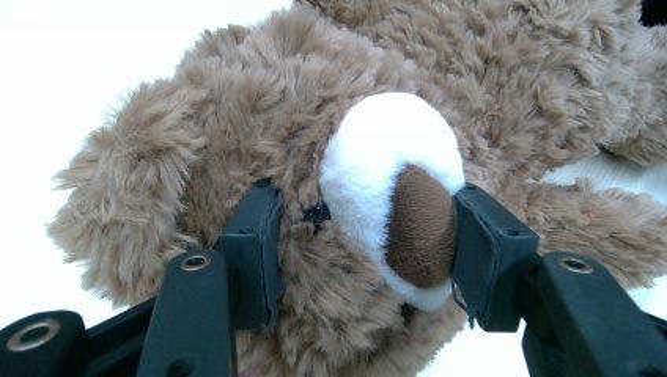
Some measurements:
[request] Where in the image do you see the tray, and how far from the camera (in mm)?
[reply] tray not found
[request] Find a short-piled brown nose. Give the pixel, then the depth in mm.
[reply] x=420, y=228, 92 mm
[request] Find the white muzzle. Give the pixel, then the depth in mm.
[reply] x=389, y=184, 94 mm
